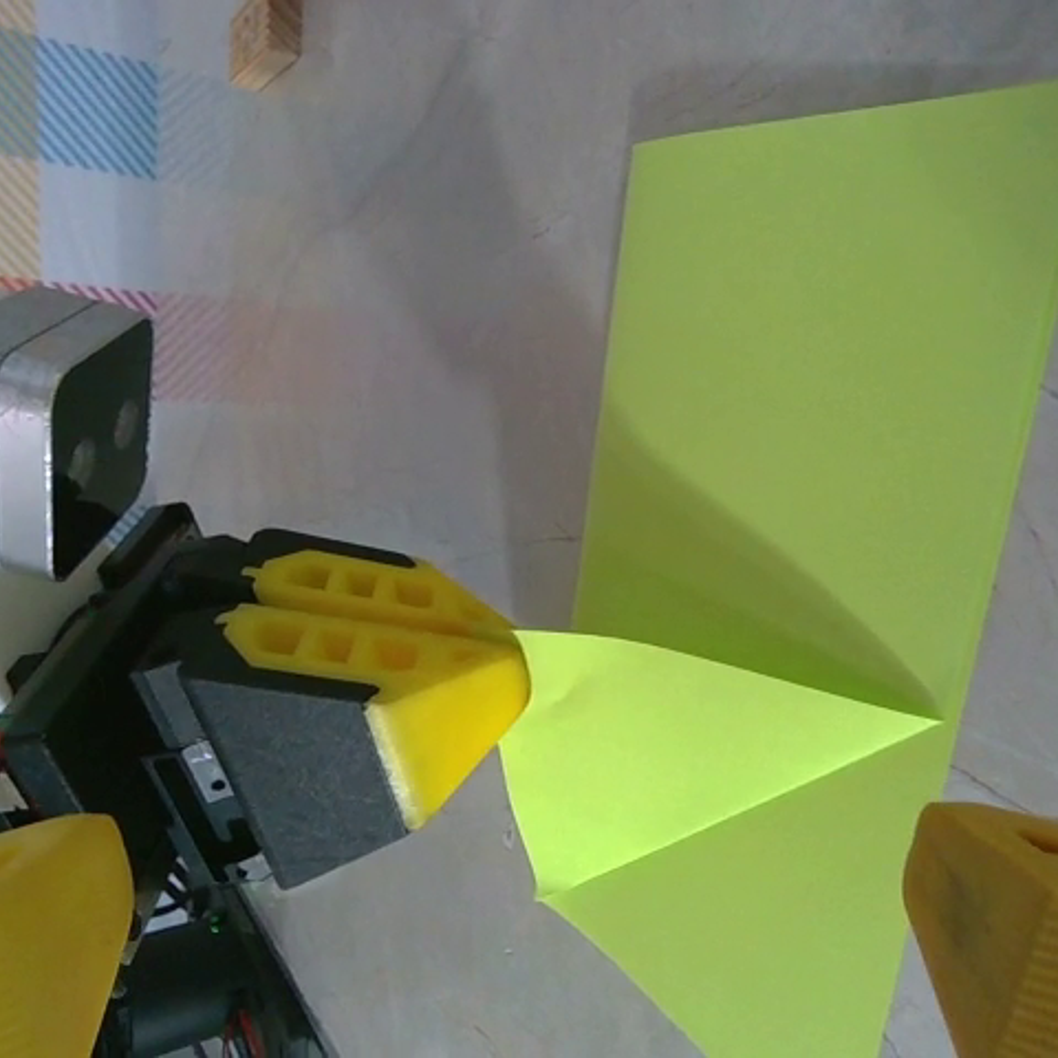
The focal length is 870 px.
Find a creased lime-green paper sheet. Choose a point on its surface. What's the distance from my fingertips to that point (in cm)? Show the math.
Where the fingertips would meet: at (515, 858), depth ~ 9.3 cm
Creased lime-green paper sheet: at (843, 281), depth ~ 15.1 cm
Forward = object depth - fingertip depth = 15.1 - 9.3 = 5.8 cm
Right of the fingertips ~ 5.8 cm
Down from the fingertips ~ -7.9 cm
Straight-line distance = sqrt(forward**2 + right**2 + down**2) = sqrt(5.8**2 + 5.8**2 + (-7.9)**2) = 11.4 cm
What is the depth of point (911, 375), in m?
0.14
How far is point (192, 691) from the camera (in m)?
0.16
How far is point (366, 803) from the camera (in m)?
0.17
